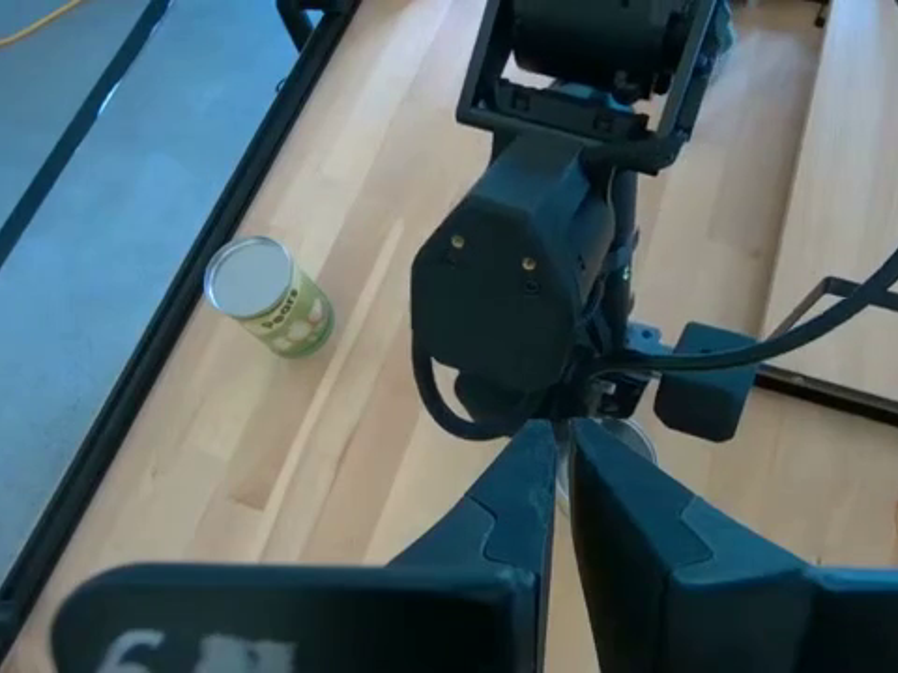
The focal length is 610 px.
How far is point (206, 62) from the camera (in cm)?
174.9
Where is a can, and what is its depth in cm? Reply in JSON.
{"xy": [259, 288], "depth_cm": 45.3}
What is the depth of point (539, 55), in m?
0.223
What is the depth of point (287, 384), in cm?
52.7
